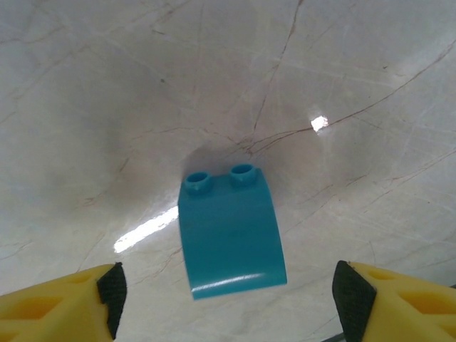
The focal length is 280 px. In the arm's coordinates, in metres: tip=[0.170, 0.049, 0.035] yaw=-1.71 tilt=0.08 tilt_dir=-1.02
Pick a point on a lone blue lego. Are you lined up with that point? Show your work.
Lone blue lego: at (231, 231)
Where the gripper would land: (229, 277)
Offset right in the image ≈ 0.002 m
Offset up in the image ≈ 0.016 m
Image right, in the arm's axes = (cos(yaw), sin(yaw)) = (cos(-1.71), sin(-1.71)) = (-0.139, -0.990)
Image up, in the arm's axes = (-sin(yaw), cos(yaw)) = (0.990, -0.139)
Move = offset right × image right + offset up × image up = 0.002 × (-0.139, -0.990) + 0.016 × (0.990, -0.139) = (0.016, -0.004) m
Target = tip + move = (0.170, 0.049) + (0.016, -0.004) = (0.186, 0.045) m
Length of the move = √(0.016² + (-0.004)²) = 0.016 m
Lined up (within 0.02 m)? 0.016 < 0.02, so yes
